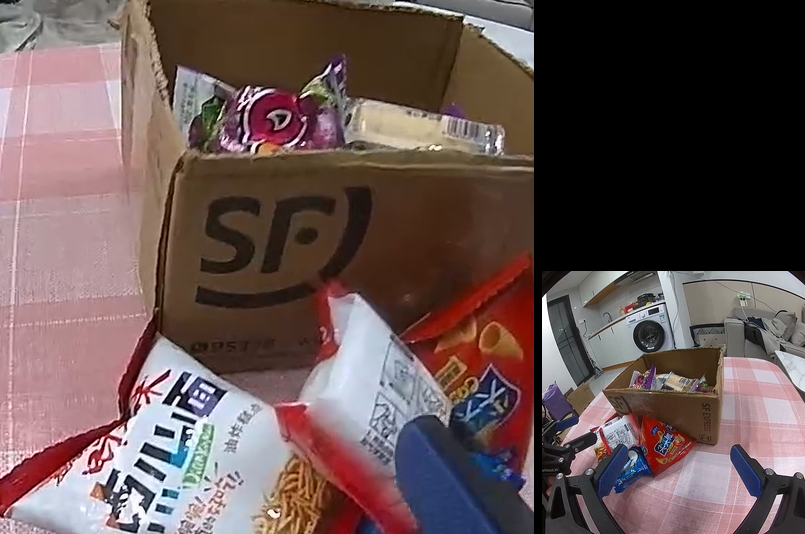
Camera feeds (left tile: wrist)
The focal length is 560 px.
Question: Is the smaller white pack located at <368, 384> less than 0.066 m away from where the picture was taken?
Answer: no

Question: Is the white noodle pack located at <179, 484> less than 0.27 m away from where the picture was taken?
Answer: yes

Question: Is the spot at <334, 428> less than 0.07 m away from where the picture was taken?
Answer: no

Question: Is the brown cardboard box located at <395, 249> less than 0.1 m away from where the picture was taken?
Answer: no

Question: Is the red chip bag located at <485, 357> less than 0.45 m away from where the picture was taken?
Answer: yes

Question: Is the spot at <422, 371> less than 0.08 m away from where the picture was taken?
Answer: no

